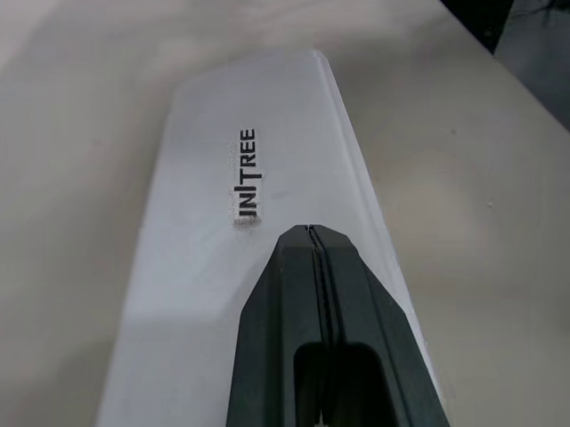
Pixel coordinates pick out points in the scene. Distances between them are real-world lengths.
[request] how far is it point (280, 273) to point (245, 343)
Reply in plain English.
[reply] ~0.6 in
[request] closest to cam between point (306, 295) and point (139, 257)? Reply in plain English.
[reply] Point (306, 295) is closest.
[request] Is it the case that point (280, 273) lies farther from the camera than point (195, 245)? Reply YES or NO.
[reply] NO
